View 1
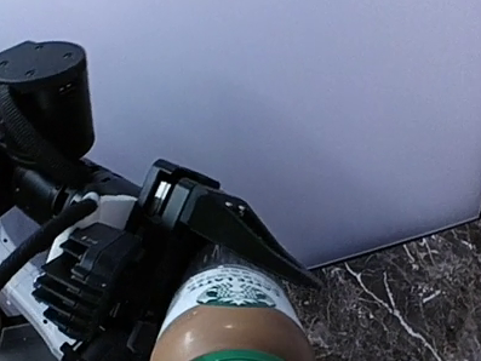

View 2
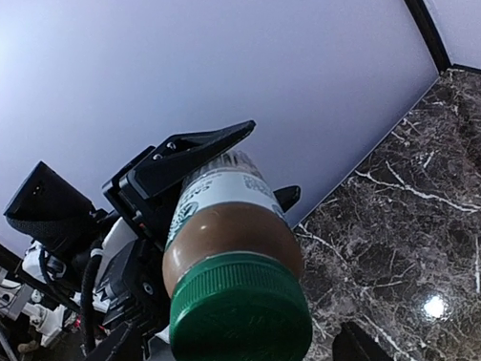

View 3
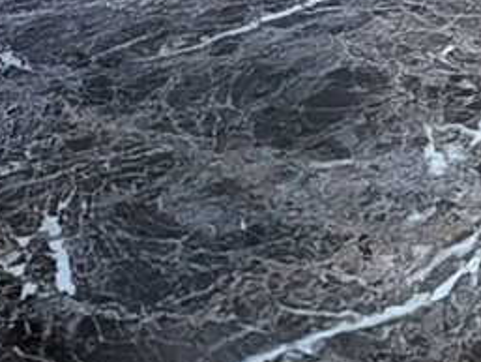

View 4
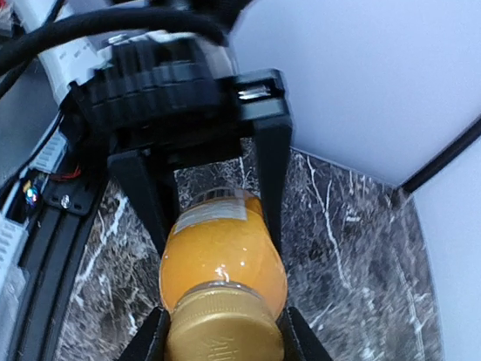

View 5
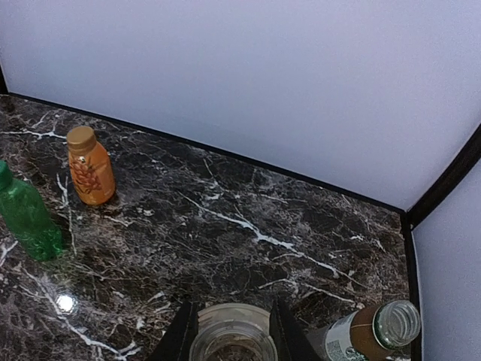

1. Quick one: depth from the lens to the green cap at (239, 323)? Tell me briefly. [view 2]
The camera is 77 mm from the green cap at (239, 323).
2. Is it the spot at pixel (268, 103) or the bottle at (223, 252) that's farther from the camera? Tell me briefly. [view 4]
The spot at pixel (268, 103) is further.
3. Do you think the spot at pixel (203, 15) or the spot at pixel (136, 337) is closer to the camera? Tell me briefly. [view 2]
The spot at pixel (136, 337) is closer to the camera.
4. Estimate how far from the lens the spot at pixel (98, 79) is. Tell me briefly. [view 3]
Roughly 298 mm.
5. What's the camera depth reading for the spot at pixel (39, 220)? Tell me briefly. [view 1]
Looks like 240 mm.
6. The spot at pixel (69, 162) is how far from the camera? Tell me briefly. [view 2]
Close to 531 mm.
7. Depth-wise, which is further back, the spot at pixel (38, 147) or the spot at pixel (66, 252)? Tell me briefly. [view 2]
The spot at pixel (38, 147) is farther.
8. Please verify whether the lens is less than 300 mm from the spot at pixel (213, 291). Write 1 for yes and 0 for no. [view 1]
1
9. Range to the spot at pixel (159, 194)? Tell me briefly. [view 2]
Roughly 196 mm from the viewpoint.
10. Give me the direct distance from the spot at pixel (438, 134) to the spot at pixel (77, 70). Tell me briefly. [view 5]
I'd say 745 mm.
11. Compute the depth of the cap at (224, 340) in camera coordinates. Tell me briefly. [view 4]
Approximately 77 mm.
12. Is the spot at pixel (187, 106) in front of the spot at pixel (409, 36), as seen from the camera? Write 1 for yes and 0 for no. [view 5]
0
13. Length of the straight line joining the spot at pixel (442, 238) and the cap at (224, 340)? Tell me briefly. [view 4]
My estimate is 741 mm.
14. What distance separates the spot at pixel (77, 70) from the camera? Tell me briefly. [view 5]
Roughly 467 mm from the viewpoint.
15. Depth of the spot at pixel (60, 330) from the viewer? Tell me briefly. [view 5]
Depth: 229 mm.
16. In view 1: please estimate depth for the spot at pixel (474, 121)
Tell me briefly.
About 672 mm.
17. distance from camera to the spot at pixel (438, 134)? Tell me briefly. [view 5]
361 mm from the camera.
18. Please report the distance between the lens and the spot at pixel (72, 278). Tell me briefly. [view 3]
Around 220 mm.
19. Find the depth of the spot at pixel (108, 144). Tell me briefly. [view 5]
Maybe 452 mm.
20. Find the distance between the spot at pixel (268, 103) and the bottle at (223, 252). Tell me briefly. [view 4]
They're about 76 mm apart.
